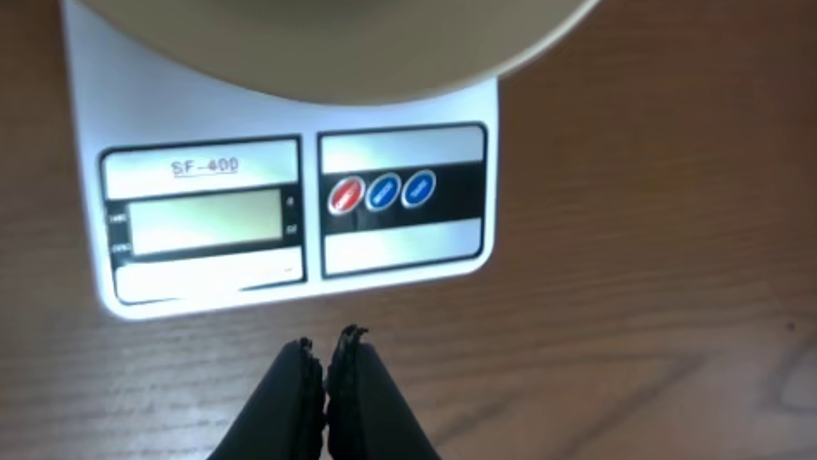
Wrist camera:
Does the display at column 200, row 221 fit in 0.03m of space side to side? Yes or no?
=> yes
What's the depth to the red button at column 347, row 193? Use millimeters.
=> 207mm from the camera.
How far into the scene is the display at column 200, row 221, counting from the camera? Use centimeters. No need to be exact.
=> Maybe 19cm.
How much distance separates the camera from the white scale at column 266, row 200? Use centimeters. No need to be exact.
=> The depth is 20cm.
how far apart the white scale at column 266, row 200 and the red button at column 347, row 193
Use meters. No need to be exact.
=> Straight line: 0.03m.
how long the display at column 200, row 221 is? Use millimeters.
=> It measures roughly 51mm.
